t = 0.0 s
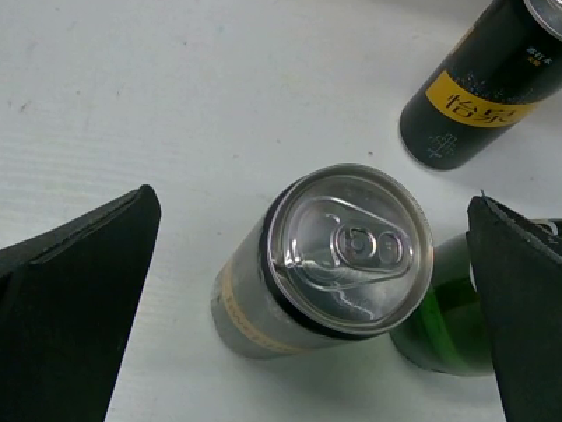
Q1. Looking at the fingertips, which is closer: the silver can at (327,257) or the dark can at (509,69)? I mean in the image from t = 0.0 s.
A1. the silver can

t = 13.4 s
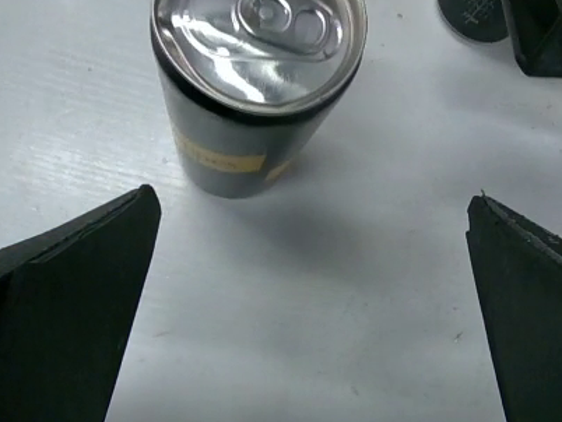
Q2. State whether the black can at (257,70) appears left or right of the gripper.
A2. left

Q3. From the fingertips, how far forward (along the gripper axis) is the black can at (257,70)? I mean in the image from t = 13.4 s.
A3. 19 mm

